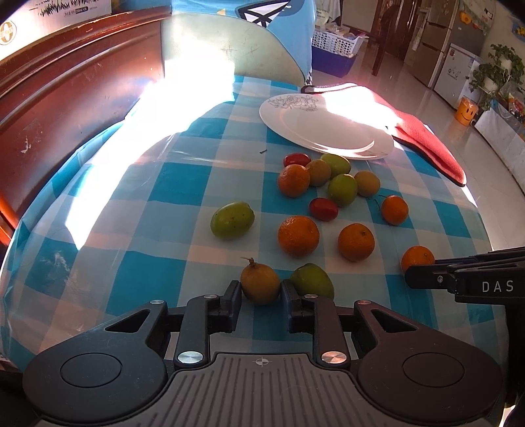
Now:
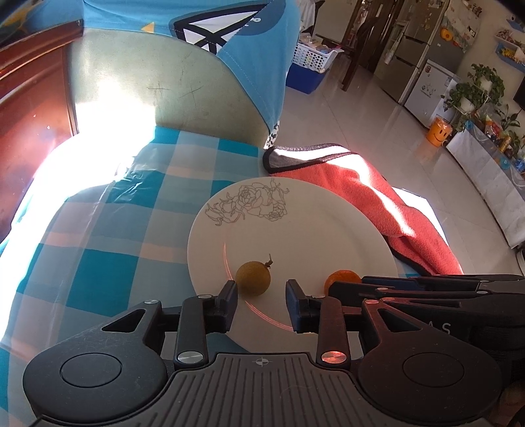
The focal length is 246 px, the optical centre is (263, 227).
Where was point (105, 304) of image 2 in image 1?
[207, 135]
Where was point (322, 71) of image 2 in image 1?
[350, 56]
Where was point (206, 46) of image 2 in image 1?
[259, 23]
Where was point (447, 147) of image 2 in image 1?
[475, 126]
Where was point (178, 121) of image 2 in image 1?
[242, 71]
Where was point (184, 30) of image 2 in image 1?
[245, 14]
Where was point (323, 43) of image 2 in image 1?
[350, 31]
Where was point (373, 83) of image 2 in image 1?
[405, 70]
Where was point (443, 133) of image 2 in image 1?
[470, 112]
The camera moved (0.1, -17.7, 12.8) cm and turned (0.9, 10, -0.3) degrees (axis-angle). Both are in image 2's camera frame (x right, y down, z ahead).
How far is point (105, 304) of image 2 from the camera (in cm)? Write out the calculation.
In image 1: (207, 135)
Lens distortion: too large to triangulate
Depth by eye: about 15.7 cm
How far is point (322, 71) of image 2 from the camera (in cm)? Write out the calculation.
In image 1: (350, 56)
Lens distortion: too large to triangulate
Depth by eye: about 137.2 cm
